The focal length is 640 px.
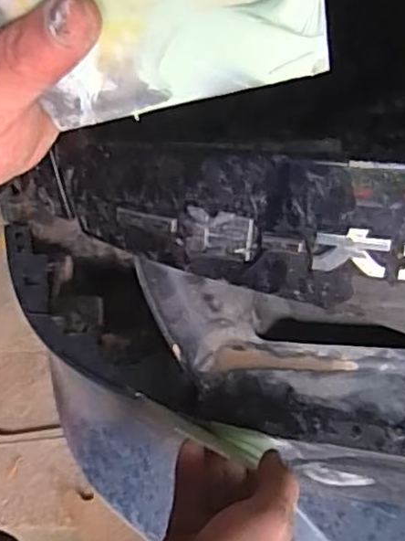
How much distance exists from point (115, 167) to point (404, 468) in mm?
289

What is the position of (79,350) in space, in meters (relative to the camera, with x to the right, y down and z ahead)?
(-0.094, 0.061, 0.513)

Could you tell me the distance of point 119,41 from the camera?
25.6cm

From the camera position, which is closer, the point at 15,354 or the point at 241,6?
the point at 241,6

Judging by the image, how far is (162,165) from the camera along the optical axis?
30.6 centimetres

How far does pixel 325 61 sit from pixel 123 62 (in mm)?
84

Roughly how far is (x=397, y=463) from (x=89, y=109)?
0.313 metres

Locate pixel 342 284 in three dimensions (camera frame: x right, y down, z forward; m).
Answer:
(0.067, 0.007, 0.301)

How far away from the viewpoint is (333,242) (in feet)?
0.942

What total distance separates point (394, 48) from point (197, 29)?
3.86 inches

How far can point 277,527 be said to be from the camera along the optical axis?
0.363m

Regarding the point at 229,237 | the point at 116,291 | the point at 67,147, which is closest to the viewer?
the point at 229,237

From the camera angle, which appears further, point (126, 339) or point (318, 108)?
point (126, 339)

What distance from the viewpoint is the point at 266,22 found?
0.236 m

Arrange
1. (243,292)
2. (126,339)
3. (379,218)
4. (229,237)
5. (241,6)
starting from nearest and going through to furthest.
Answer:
1. (241,6)
2. (379,218)
3. (229,237)
4. (243,292)
5. (126,339)

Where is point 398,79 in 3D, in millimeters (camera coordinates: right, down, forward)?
(87, -86, 273)

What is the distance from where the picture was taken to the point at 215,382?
471mm

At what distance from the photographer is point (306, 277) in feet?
1.002

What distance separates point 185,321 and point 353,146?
20.8 cm

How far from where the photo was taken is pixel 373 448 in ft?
1.402

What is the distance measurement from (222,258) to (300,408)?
6.96 inches

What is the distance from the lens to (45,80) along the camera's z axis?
24.7cm

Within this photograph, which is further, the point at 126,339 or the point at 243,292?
the point at 126,339
